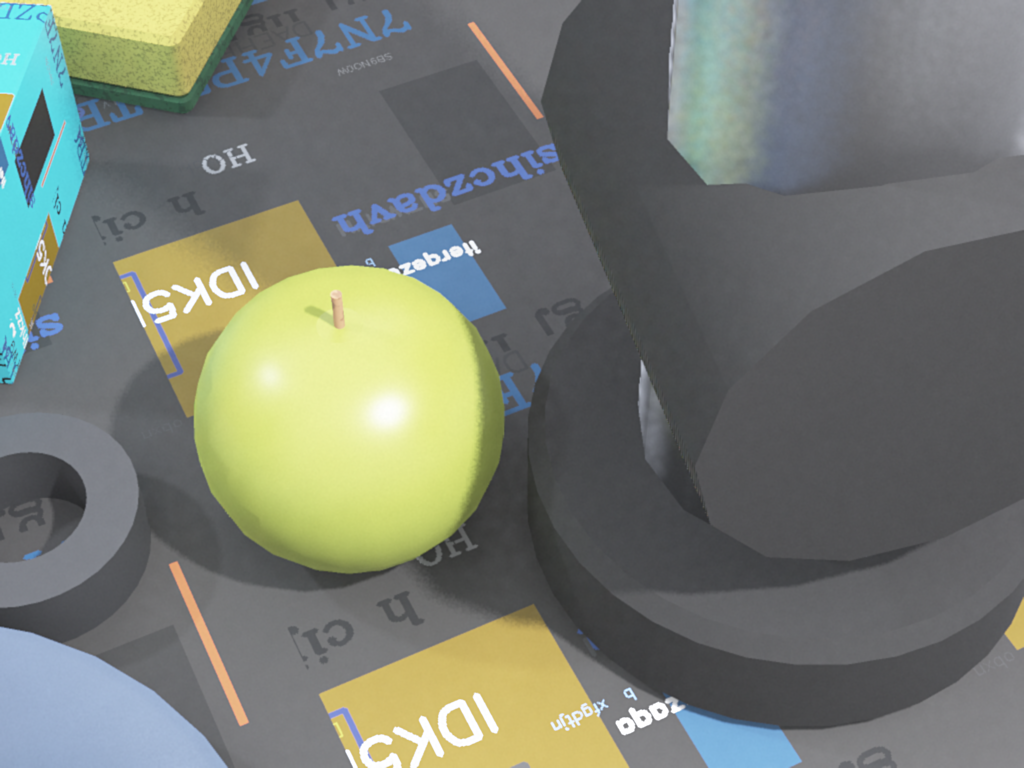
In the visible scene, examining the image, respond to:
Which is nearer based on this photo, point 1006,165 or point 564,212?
point 1006,165

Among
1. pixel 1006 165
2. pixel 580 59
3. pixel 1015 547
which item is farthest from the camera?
pixel 1015 547

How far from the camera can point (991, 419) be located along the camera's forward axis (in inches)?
13.55

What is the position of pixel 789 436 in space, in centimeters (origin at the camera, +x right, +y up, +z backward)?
(5.1, -1.0, -33.0)

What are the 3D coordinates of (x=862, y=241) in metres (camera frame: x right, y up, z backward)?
(0.059, 0.024, -0.305)

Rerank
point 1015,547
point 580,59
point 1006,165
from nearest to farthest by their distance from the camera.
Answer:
1. point 1006,165
2. point 580,59
3. point 1015,547

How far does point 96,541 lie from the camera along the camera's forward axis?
1.373 feet

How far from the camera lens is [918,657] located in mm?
390

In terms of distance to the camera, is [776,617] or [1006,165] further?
[776,617]

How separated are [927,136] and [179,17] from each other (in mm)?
284

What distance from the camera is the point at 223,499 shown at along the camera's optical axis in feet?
1.34

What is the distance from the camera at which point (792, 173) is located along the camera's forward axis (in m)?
0.31

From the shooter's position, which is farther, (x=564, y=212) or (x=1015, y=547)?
(x=564, y=212)

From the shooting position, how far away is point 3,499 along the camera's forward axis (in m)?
0.45

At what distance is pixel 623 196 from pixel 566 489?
0.273 feet

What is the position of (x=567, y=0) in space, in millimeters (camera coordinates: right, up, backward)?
(18, 122, -573)

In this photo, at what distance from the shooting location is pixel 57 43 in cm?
49.0

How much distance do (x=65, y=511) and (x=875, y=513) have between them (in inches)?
8.02

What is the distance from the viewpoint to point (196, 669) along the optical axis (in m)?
0.42

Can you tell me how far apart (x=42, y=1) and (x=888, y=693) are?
31.3cm

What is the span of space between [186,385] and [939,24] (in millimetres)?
250

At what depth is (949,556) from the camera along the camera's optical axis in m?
0.40

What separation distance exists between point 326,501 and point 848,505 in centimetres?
11.3
